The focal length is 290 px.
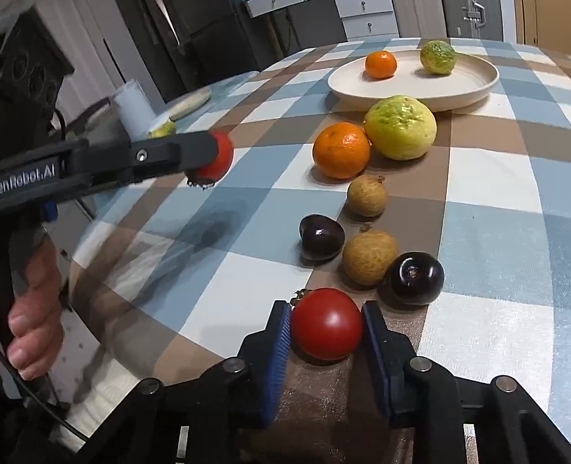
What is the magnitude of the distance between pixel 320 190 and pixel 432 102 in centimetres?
12.5

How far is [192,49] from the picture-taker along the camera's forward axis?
2067mm

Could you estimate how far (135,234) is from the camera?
0.883ft

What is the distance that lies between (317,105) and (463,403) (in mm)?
331

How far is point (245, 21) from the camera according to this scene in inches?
66.29

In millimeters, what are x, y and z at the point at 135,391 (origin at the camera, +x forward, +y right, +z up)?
(68, -47, -46)

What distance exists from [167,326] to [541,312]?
214mm

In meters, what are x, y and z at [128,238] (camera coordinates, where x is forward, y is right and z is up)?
(0.271, -0.166, -0.005)

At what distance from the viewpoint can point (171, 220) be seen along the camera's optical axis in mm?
257

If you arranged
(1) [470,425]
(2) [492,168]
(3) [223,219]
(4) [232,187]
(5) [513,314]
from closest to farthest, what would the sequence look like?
(1) [470,425]
(5) [513,314]
(2) [492,168]
(3) [223,219]
(4) [232,187]

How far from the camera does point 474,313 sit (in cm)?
10.7

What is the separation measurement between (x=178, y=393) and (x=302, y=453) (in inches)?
2.41

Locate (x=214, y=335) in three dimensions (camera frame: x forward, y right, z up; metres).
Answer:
(0.154, -0.042, -0.058)

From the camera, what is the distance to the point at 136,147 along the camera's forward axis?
115 millimetres

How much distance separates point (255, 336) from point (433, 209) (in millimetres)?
127

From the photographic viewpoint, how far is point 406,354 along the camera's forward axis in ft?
0.266

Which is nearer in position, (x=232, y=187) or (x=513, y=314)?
(x=513, y=314)

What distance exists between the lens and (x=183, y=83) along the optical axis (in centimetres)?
243.6

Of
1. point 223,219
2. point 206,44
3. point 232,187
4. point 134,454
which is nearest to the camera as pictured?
point 134,454

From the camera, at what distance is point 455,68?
277 mm

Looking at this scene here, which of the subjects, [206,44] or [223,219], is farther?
[206,44]

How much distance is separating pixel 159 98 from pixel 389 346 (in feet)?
11.023
